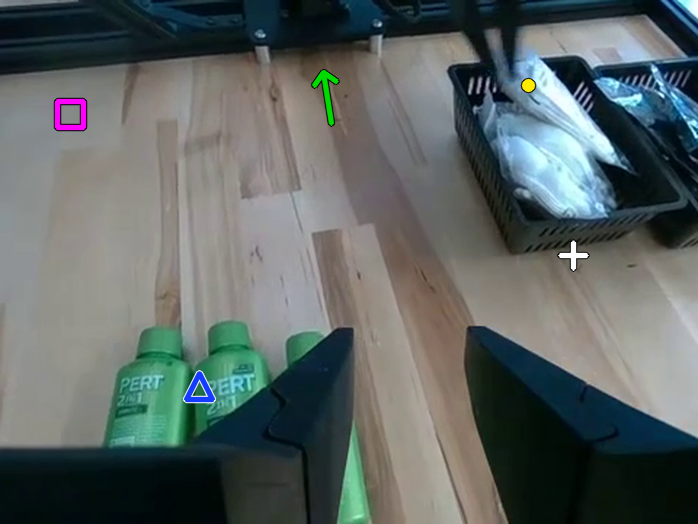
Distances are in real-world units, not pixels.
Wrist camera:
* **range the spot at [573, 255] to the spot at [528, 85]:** 11.8 cm
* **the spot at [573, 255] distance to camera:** 31.9 cm
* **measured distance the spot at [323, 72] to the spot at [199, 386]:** 30.3 cm
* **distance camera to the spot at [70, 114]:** 39.2 cm
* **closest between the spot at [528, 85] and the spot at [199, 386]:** the spot at [199, 386]
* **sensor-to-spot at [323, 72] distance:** 42.8 cm
